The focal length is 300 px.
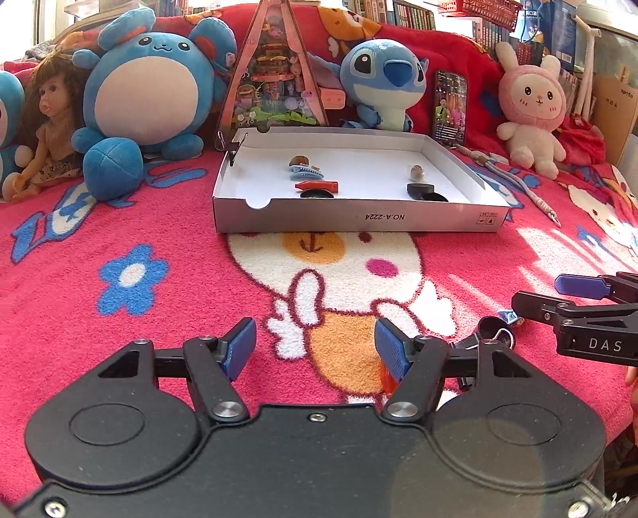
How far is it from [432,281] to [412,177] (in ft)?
0.605

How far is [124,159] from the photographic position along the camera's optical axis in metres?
0.271

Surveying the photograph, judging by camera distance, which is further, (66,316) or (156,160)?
(156,160)

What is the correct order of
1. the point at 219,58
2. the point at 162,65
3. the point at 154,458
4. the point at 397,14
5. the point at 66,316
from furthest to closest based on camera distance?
the point at 397,14, the point at 219,58, the point at 162,65, the point at 66,316, the point at 154,458

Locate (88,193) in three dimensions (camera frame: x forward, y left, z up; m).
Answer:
(0.290, 0.289, 0.073)

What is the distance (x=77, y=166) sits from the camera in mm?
340

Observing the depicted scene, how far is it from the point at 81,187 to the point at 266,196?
0.873 ft

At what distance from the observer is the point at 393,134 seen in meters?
0.433

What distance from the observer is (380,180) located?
357 mm

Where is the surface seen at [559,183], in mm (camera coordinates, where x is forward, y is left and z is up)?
(449, -499, 139)

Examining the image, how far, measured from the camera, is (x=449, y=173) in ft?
1.251

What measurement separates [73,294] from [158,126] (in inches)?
10.16

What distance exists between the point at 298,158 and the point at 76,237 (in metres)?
0.270

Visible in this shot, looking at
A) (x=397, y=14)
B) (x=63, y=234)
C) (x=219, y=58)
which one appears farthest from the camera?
(x=397, y=14)

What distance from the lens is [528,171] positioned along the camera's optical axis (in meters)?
0.476

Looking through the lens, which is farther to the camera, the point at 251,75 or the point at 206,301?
the point at 251,75

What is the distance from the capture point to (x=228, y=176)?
305 mm

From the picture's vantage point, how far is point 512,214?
0.327 metres

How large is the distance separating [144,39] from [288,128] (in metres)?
0.260

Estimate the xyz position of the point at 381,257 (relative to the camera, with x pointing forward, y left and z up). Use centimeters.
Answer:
(24.2, -5.3, -0.6)

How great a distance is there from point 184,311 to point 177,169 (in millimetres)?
249

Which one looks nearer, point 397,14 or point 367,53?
point 367,53

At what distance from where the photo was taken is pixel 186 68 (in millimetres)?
316
